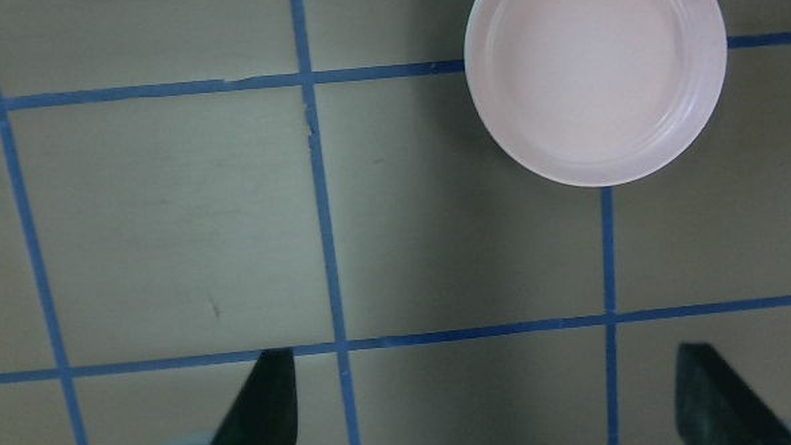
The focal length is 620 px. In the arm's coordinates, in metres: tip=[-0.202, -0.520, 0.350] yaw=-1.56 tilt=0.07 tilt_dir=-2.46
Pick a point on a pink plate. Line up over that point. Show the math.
Pink plate: pixel (596, 35)
Where the gripper would land: (431, 130)
Offset right in the image: about 0.134 m
Offset up in the image: about 0.075 m
Image right, in the arm's axes = (cos(yaw), sin(yaw)) = (cos(-1.56), sin(-1.56)) = (0.011, -1.000)
Image up, in the arm's axes = (-sin(yaw), cos(yaw)) = (1.000, 0.011)
Move = offset right * image right + offset up * image up = 0.134 * (0.011, -1.000) + 0.075 * (1.000, 0.011) = (0.076, -0.133) m
Goal = tip + move = (-0.202, -0.520) + (0.076, -0.133) = (-0.126, -0.653) m
Distance to move = sqrt(0.076^2 + (-0.133)^2) = 0.153 m
Already lined up (within 0.02 m)? 0.153 >= 0.02, so no
